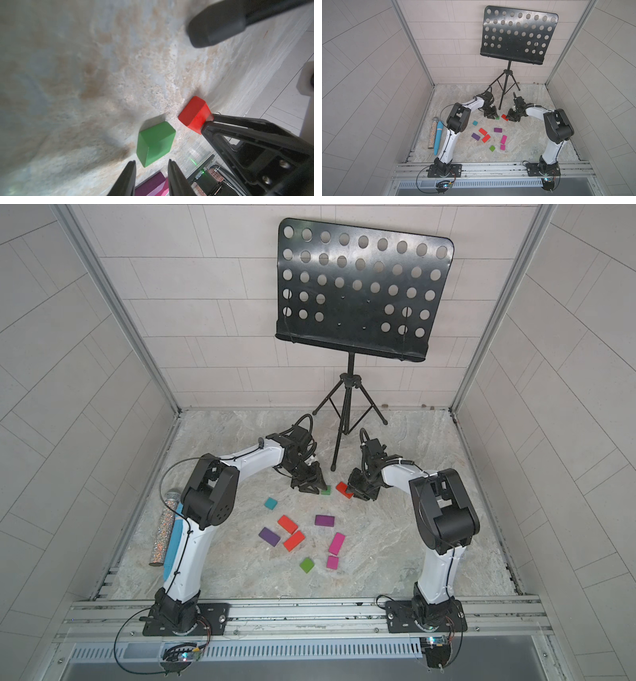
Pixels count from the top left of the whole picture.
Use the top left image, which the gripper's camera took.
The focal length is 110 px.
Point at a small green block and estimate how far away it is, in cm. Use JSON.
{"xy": [156, 140], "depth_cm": 8.6}
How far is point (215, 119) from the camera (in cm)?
15.0
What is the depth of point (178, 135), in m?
0.143
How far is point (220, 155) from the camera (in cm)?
13.5
